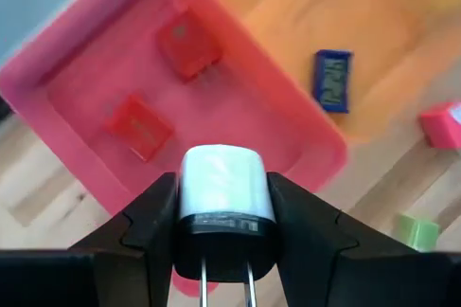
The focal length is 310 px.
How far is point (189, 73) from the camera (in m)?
0.287
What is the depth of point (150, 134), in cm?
28.6
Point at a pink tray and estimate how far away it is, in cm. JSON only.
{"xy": [90, 62], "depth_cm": 30.9}
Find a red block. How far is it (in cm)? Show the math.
Location: (448, 121)
Edges: (442, 106), (460, 148)
Apparent size = sqrt((460 - 442)^2 + (148 - 106)^2) = 46 px
Actual size: about 4.4 cm
Depth = focal length * actual size / apparent size = 310 * 4.4 / 46 = 29.7 cm
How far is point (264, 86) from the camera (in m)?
0.297
